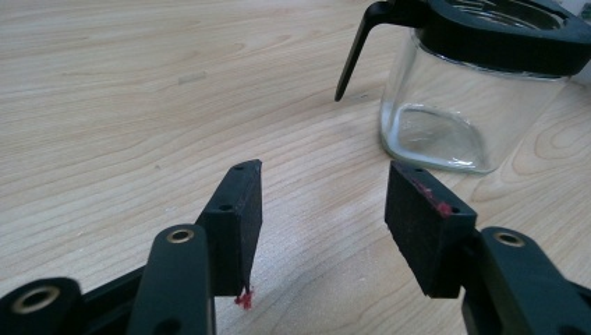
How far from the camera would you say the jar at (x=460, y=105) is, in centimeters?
14.9
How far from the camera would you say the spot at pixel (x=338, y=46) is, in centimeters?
28.9
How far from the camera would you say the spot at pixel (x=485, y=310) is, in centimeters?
6.0
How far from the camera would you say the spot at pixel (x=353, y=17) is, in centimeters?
34.9
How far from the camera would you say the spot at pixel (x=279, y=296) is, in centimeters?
12.1
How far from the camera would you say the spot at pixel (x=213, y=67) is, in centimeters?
24.0
